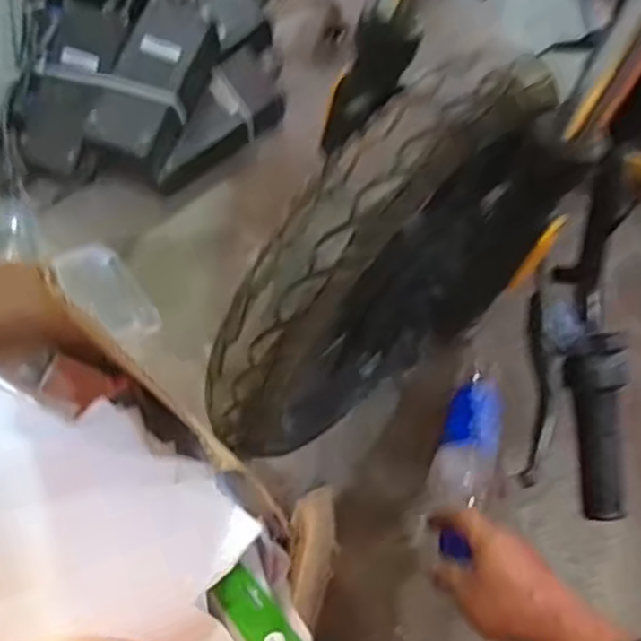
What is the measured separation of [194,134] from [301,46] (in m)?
0.18

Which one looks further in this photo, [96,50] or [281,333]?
[96,50]

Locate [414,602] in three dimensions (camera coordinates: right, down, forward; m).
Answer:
(0.096, 0.288, 0.723)

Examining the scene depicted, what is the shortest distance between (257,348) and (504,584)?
0.25 meters

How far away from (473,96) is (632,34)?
9.5 cm

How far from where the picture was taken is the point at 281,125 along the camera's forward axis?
0.84 metres

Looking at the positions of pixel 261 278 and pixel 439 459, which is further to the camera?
pixel 439 459

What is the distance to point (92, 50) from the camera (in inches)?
29.64

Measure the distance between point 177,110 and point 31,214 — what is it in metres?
0.20

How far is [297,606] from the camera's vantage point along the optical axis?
482 mm

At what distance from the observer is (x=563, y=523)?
738mm

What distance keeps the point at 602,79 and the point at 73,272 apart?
1.560 ft

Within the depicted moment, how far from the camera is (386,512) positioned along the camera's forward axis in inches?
29.84

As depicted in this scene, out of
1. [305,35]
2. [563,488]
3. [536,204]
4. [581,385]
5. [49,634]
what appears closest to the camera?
[49,634]

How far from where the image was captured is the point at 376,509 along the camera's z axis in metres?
0.75

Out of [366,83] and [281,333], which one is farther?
[366,83]

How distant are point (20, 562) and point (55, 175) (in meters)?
0.48

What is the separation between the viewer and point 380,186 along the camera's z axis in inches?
16.45

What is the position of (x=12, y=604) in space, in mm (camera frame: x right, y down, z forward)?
(-186, 172, 415)

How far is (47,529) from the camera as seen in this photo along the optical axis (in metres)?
0.42

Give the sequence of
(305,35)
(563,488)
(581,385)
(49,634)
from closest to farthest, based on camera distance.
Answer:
(49,634)
(581,385)
(563,488)
(305,35)

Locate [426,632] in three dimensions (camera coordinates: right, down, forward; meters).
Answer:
(0.107, 0.316, 0.715)

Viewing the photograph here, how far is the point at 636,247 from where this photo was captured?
2.619ft
